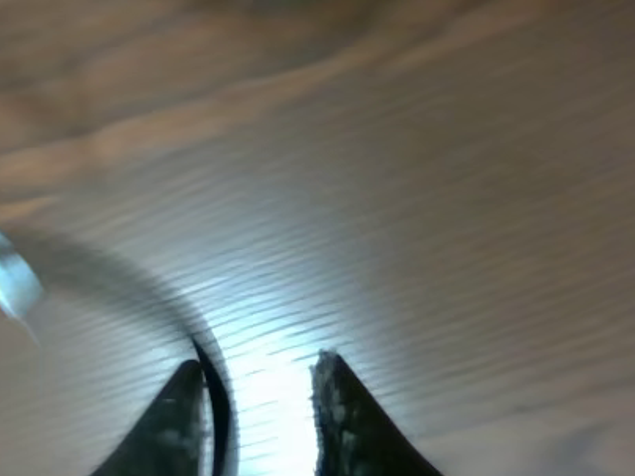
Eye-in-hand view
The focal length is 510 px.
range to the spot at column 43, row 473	9 inches
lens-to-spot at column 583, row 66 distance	8 inches
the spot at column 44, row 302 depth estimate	8 inches
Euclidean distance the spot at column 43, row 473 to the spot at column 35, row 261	4 inches
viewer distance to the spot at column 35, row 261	8 inches
